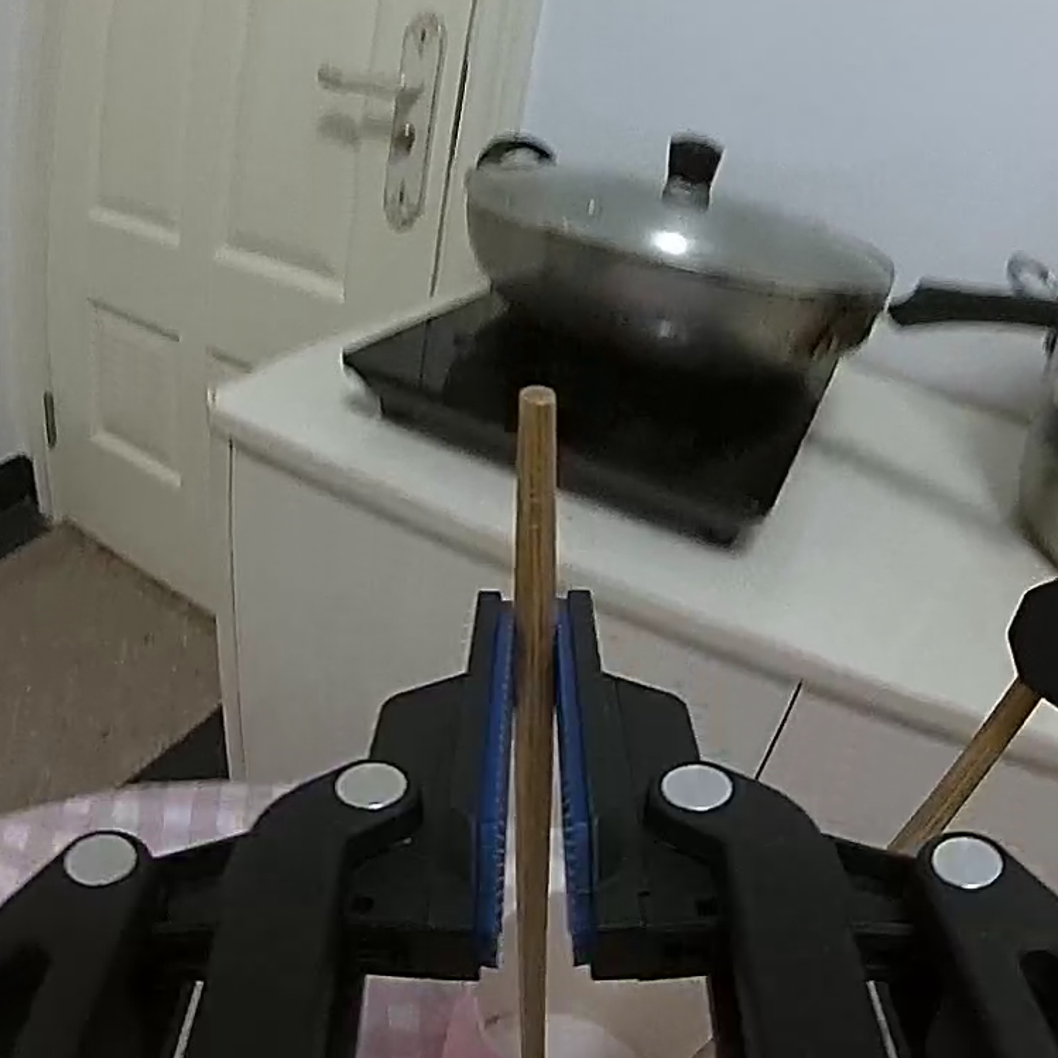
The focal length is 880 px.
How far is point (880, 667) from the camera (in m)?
0.409
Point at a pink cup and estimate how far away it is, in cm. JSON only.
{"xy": [616, 1036], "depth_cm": 26.6}
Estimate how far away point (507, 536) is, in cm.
47.3
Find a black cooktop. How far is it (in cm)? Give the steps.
Location: (680, 449)
Endpoints: (347, 353), (789, 466)
Span in pixels = √((789 - 347)² + (466 - 353)²) = 456 px
Real span ≈ 28.4 cm
Distance from the camera = focal length · real span / span in pixels = 880 · 28.4 / 456 = 54.8 cm
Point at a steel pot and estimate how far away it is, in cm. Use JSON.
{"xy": [680, 277], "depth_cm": 49.7}
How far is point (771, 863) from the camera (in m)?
0.067
